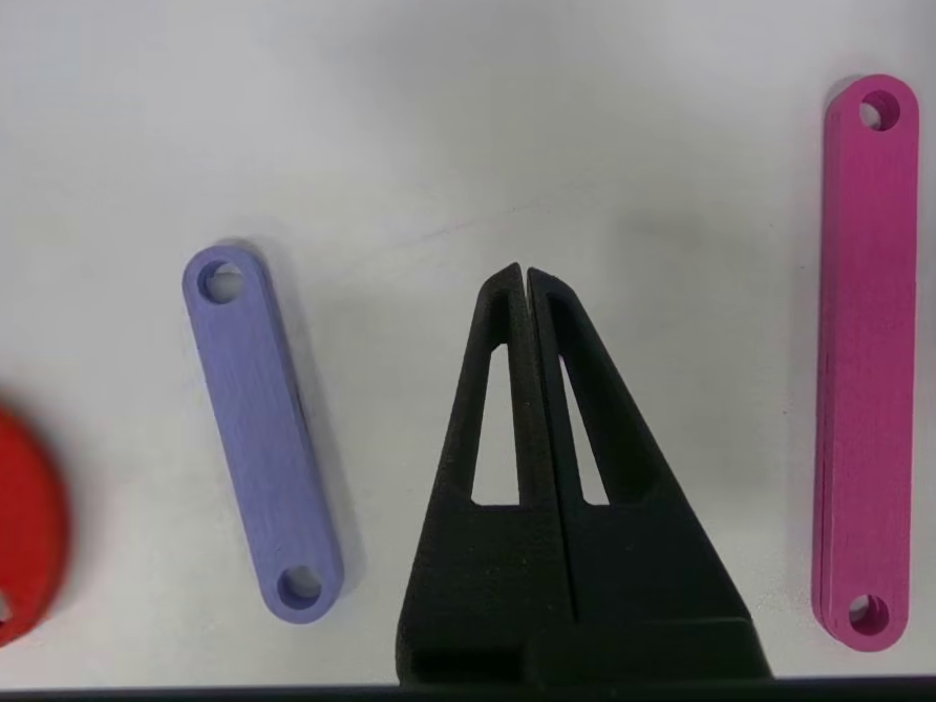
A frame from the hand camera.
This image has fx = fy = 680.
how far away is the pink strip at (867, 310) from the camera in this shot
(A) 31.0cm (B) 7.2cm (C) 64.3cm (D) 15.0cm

D

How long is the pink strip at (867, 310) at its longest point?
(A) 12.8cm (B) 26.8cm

A

